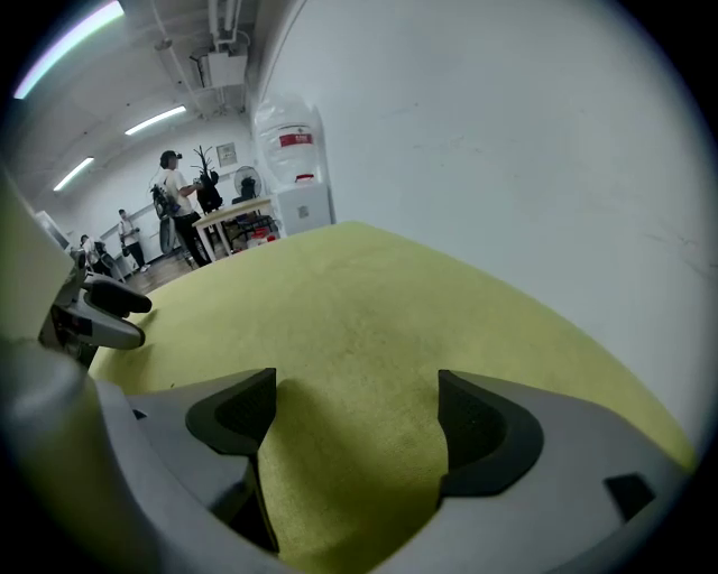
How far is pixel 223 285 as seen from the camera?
194 millimetres

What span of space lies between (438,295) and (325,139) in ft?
3.147

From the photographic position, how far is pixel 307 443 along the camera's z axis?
8.7 centimetres

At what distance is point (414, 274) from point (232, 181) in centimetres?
498.4

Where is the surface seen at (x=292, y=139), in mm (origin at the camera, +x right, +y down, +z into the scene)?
(-328, -740, 650)

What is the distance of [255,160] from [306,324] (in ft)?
16.539

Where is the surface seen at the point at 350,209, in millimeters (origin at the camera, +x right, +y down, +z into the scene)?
(-37, -379, 764)

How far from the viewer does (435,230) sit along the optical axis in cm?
44.0

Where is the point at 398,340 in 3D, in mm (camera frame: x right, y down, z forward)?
(33, 42, 132)

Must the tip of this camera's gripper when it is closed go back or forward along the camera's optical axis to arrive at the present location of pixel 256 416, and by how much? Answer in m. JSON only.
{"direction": "back", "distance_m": 0.029}

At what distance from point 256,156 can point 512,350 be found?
16.353ft

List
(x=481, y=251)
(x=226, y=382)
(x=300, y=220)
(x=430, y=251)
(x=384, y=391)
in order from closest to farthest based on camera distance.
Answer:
(x=226, y=382) → (x=384, y=391) → (x=430, y=251) → (x=481, y=251) → (x=300, y=220)

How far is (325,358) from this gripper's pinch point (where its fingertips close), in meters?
0.025

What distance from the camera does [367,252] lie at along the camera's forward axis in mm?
236

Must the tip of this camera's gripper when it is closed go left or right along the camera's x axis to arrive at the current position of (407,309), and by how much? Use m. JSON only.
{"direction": "right", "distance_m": 0.052}

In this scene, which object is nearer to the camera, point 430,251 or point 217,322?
point 217,322

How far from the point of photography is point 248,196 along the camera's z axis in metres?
2.534

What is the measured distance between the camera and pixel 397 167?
0.450 m

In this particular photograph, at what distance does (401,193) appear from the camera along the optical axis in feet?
1.593

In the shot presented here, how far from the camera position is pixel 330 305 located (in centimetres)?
15.6

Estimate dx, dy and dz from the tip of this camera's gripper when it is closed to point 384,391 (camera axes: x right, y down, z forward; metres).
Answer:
(0.025, 0.020, 0.002)

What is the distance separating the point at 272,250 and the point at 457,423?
12.42 inches

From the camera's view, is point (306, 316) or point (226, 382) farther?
point (306, 316)

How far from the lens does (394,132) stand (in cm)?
39.5

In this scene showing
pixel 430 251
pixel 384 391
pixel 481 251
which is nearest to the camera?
pixel 384 391

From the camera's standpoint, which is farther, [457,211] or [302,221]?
[302,221]

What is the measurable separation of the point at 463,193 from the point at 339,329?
0.411m
